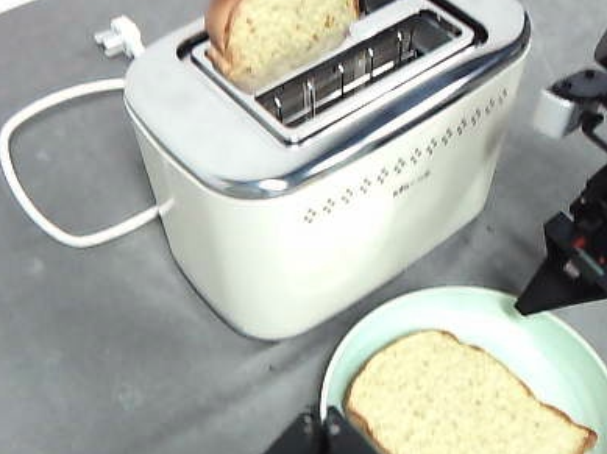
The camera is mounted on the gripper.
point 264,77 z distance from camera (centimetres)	43.9
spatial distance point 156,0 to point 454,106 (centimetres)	49.4
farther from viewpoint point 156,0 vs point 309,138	point 156,0
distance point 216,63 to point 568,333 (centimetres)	30.7
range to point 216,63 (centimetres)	44.3
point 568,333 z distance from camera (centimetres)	50.3
